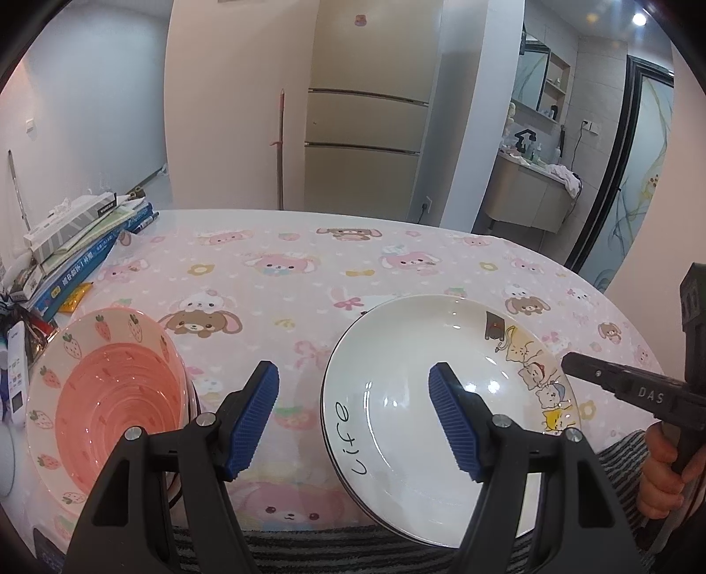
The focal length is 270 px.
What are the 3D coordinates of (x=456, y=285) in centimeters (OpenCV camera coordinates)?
(13.9, -1.3, 33.9)

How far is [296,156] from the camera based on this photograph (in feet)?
4.198

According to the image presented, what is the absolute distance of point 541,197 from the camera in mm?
1370

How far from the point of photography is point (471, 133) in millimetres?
1107

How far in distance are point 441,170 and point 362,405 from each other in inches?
60.55

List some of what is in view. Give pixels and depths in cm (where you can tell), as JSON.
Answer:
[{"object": "pink cartoon tablecloth", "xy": [309, 273], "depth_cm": 31.9}, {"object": "pink strawberry bowl", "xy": [110, 397]}, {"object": "fridge", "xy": [362, 145], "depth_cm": 105.4}, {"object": "white remote", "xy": [17, 375]}, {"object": "white plate", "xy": [419, 397], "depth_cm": 19.2}]

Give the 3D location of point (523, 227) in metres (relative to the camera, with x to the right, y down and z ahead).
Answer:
(1.549, -0.602, 2.029)

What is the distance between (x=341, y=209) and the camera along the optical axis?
49.16 inches

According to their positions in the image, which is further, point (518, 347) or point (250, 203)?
point (250, 203)

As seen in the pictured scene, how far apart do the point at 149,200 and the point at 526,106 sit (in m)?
3.530

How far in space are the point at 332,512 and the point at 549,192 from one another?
6.444 feet

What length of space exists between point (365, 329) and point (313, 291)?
0.369 feet

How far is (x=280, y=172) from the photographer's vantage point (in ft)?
4.322

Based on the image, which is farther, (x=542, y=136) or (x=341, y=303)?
(x=542, y=136)

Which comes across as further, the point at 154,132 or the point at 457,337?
the point at 154,132

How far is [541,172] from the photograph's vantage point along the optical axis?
4.069 feet

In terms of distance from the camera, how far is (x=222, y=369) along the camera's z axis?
205 mm

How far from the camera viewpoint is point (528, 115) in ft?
4.420
